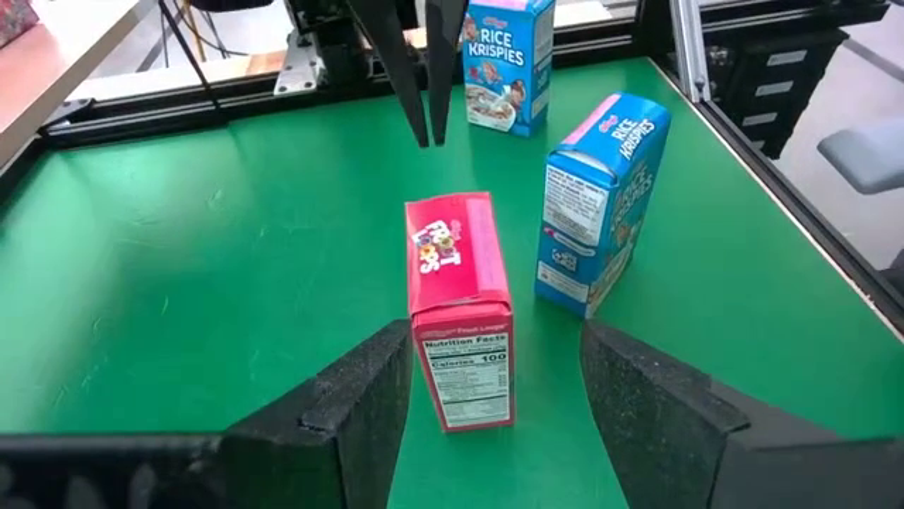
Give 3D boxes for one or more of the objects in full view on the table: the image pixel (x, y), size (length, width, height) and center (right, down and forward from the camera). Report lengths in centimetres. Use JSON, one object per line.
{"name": "blue cereal box", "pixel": [599, 181], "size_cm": [7.2, 4.2, 12.8], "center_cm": [9.1, -1.9, 28.1]}

